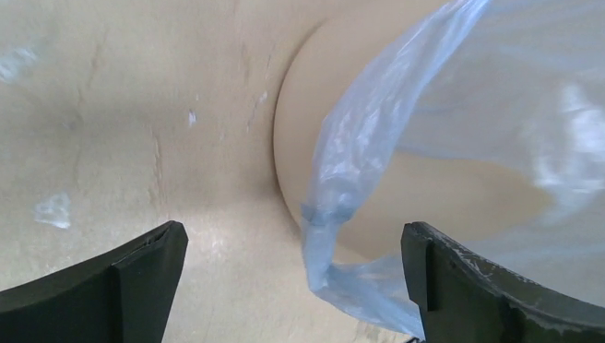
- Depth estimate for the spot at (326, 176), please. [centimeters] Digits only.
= 17.6
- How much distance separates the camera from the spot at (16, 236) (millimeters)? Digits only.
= 185
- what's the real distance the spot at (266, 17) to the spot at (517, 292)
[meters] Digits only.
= 0.236
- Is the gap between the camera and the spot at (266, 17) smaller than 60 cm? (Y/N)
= Y
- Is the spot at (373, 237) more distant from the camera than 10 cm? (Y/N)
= Y
